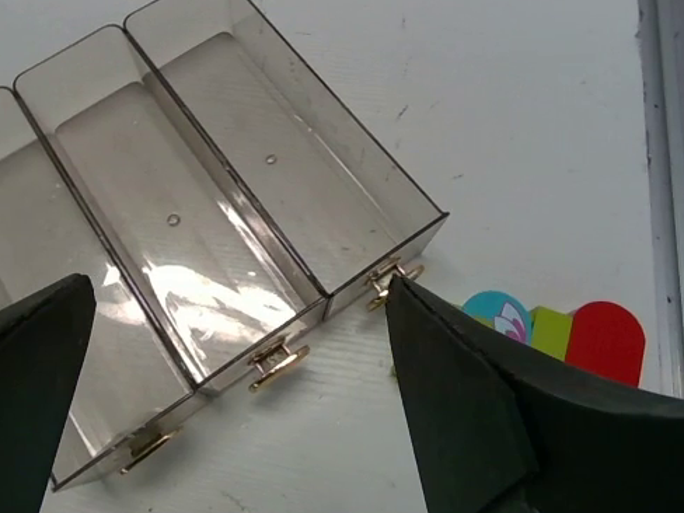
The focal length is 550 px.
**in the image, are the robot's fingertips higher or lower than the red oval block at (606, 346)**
higher

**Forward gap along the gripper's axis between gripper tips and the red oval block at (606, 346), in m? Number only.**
0.055

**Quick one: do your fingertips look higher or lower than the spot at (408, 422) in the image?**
higher

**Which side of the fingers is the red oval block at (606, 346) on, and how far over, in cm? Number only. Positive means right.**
19.1

